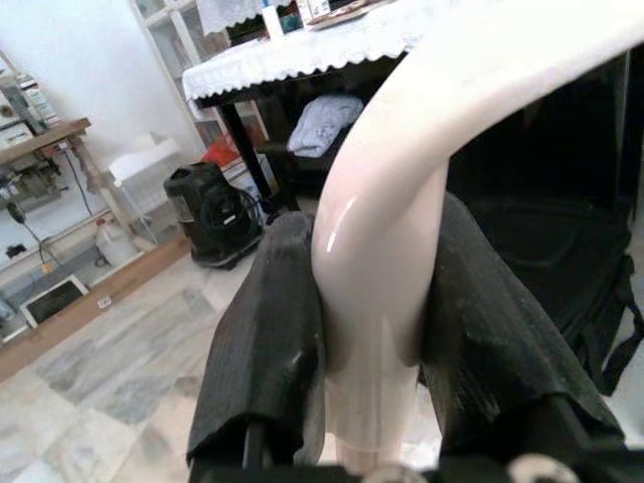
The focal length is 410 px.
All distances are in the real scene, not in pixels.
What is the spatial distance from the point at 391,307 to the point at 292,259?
19mm

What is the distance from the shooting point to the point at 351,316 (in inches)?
2.71

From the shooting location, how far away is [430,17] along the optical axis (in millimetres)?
909

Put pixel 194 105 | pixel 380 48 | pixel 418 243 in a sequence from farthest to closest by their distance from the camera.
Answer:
pixel 194 105 > pixel 380 48 > pixel 418 243

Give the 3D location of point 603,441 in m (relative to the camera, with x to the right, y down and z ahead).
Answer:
(0.051, 0.038, 0.074)

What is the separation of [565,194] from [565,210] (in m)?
0.067

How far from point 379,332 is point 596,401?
4.7 centimetres

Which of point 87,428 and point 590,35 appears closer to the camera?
point 590,35

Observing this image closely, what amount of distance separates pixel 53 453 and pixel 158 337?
40.9 centimetres

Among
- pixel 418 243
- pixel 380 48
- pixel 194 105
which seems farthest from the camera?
pixel 194 105

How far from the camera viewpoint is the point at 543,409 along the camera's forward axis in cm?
8.0

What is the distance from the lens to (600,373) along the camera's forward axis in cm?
80.5

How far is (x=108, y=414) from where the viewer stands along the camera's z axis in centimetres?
115.5

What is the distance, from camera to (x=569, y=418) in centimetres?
7.6

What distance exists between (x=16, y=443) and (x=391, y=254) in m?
1.554

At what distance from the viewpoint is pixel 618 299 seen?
0.812 meters

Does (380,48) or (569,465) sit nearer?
(569,465)

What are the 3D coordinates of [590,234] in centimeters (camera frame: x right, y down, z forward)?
(56.4, 0.5, 85.8)

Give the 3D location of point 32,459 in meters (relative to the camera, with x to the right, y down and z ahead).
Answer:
(-0.790, 0.616, 1.104)

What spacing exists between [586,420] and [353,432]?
0.047 m

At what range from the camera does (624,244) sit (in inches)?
33.10

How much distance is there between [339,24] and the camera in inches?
42.43
